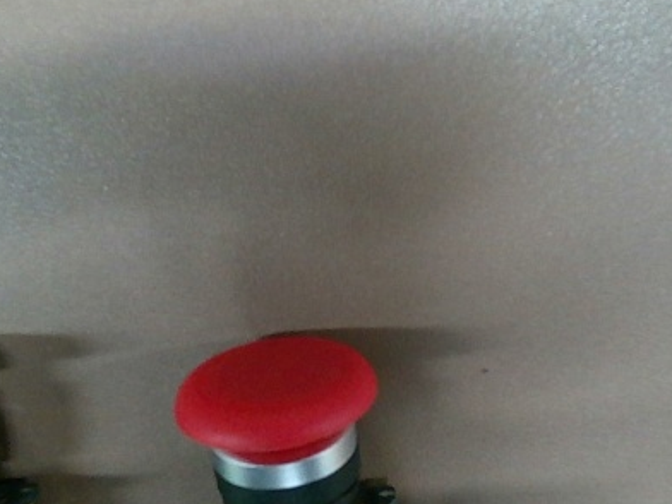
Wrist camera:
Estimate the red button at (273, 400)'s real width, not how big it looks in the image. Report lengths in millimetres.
38
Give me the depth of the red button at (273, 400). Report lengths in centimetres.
12
